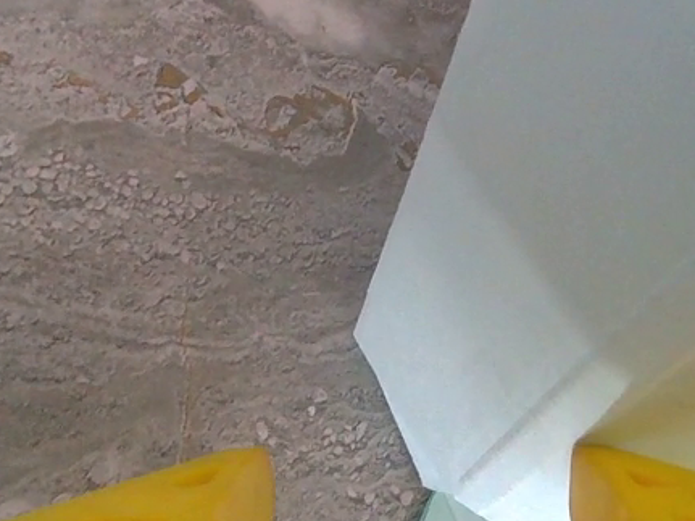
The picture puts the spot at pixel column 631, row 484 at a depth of 0.07 m.
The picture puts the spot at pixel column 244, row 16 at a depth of 0.14 m.
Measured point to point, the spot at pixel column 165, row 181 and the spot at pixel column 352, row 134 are 0.04 m apart.
